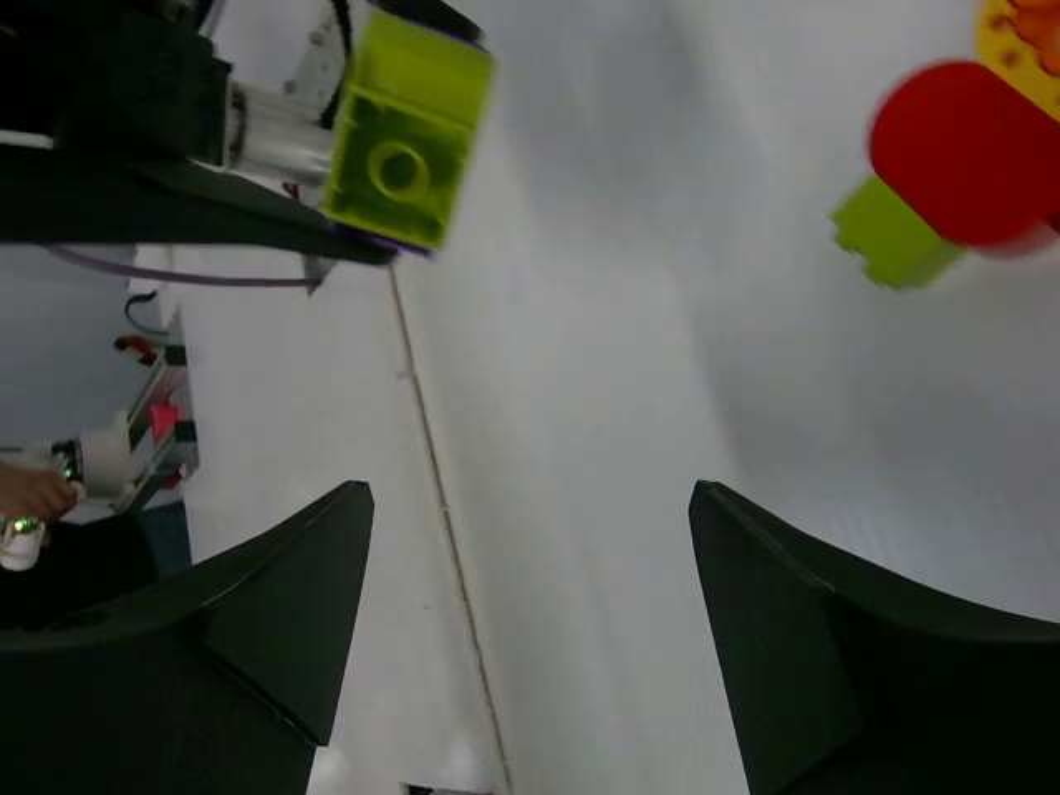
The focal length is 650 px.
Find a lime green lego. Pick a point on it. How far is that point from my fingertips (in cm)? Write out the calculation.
Where the fingertips would meet: pixel (529, 500), depth ≈ 14.9 cm
Lime green lego: pixel (418, 86), depth ≈ 15.3 cm
Ahead = object depth - fingertip depth = 15.3 - 14.9 = 0.4 cm
Right of the fingertips ≈ -2.6 cm
Down from the fingertips ≈ -9.7 cm
Straight-line distance = √(ahead² + right² + down²) = √(0.4² + (-2.6)² + (-9.7)²) = 10.1 cm
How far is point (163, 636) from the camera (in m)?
0.068
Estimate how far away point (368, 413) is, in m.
0.511
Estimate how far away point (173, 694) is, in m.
0.069
